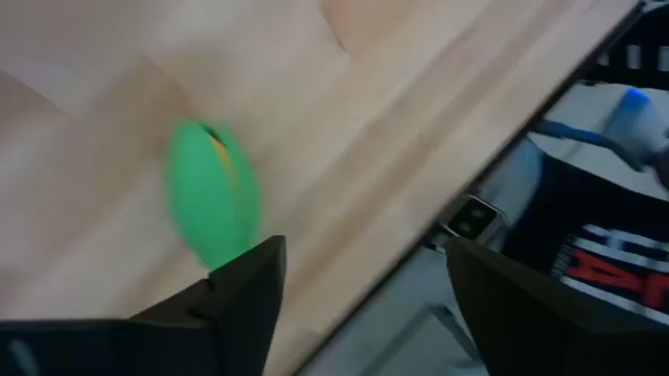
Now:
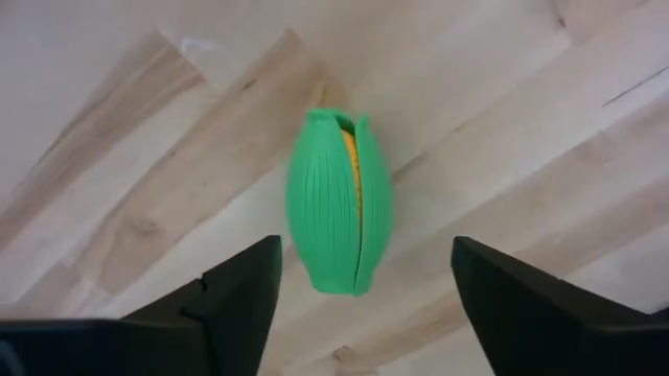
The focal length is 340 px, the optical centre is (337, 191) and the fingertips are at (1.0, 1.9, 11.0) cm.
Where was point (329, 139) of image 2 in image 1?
[204, 145]
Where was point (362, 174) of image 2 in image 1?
[235, 171]
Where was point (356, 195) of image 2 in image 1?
[234, 186]
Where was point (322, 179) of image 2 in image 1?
[204, 180]
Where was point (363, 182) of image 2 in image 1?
[237, 177]
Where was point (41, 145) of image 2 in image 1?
out of view
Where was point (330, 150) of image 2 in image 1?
[206, 155]
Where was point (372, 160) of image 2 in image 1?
[239, 157]
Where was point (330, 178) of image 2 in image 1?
[211, 179]
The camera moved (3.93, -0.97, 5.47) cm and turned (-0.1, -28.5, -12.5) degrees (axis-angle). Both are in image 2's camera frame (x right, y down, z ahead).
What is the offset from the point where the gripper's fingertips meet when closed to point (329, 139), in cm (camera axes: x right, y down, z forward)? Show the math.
In image 1: (204, 145)
Lens distortion: small
Corrected for the turn = (204, 145) rotated by (0.1, 28.5, 12.5) degrees = (391, 139)
Disparity in x = 391 - 329 = 62 px
Pixels from centre = 391 - 337 = 54 px
Depth = (focal length * move right - pixels from centre * move ahead) / disparity = (340 * 3.93 - 54 * 5.47) / 62 = (1336.2 - 295.38) / 62 = 1040.82 / 62 = 16.8 cm
Right of the camera = (x - centre x) * depth / focal length = (329 - 337) * 16.8 / 340 = -0.4 cm
Down from the camera = (y - centre y) * depth / focal length = (139 - 191) * 16.8 / 340 = -2.6 cm
From the fingertips = (right, down, depth) - fingertips = (-0.4, -2.6, 16.8) - (1.0, 1.9, 11.0) = (-1.4, -4.5, 5.8) cm
Would closing now pinch that exact spot? no
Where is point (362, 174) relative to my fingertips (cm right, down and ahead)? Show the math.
In image 1: (235, 171)
Lens distortion: small
Corrected for the turn = (235, 171) rotated by (0.1, 28.5, 12.5) degrees = (413, 168)
Disparity in x = 413 - 362 = 51 px
Pixels from centre = 413 - 337 = 76 px
Depth = (focal length * move right - pixels from centre * move ahead) / disparity = (340 * 3.93 - 76 * 5.47) / 51 = (1336.2 - 415.72) / 51 = 920.48 / 51 = 18.0 cm
Right of the camera = (x - centre x) * depth / focal length = (362 - 337) * 18.0 / 340 = 1.3 cm
Down from the camera = (y - centre y) * depth / focal length = (174 - 191) * 18.0 / 340 = -0.9 cm
From the fingertips = (right, down, depth) - fingertips = (1.3, -0.9, 18.0) - (1.0, 1.9, 11.0) = (0.3, -2.8, 7.0) cm
Would closing now pinch that exact spot? no
